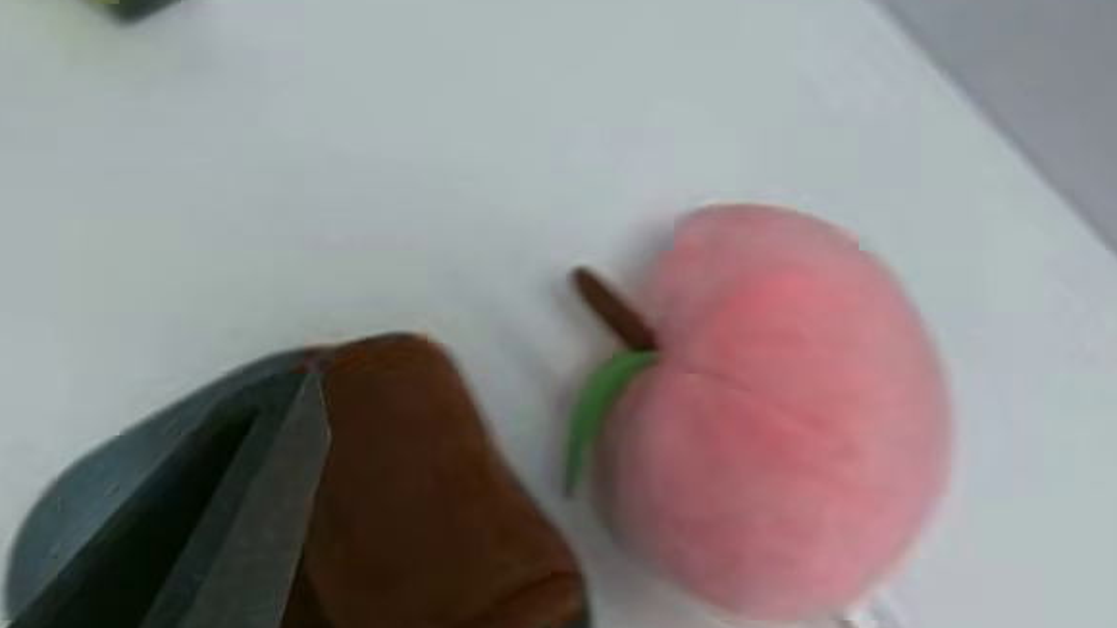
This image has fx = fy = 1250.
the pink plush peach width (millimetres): 90
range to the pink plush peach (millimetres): 327
